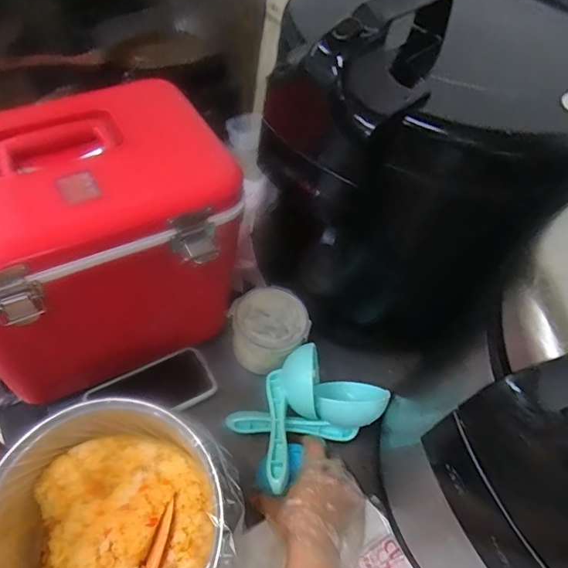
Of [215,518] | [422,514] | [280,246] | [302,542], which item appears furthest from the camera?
[280,246]

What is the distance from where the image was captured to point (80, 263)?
0.386 meters

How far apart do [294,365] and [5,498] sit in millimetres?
363

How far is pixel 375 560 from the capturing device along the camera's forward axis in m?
0.487

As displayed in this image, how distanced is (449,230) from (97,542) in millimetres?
507

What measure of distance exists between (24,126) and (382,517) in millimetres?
608

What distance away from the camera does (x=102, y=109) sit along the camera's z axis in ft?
1.597

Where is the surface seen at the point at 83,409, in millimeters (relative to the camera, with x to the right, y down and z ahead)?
(-206, 129, 410)

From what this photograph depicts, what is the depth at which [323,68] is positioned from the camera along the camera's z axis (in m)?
0.385

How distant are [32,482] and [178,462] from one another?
0.507 ft

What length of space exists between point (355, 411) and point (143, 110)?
1.430 feet

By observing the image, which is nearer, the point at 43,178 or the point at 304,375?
the point at 43,178

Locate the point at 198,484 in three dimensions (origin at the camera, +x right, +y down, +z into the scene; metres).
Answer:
(-0.089, 0.211, 0.426)

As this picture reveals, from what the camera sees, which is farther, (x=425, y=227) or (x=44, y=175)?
(x=425, y=227)

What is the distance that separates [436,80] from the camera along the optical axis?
0.470 meters

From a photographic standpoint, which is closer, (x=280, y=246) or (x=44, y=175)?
(x=44, y=175)

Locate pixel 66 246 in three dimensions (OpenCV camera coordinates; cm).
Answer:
(-19.4, -3.2, 37.2)

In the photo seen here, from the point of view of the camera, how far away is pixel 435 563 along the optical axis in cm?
47.6

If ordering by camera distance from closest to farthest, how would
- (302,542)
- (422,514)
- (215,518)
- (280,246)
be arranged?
1. (215,518)
2. (302,542)
3. (422,514)
4. (280,246)

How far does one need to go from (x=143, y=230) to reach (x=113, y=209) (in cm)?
3.4

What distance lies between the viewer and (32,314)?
381mm

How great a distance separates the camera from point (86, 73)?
86.4 cm

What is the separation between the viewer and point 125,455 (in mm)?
452
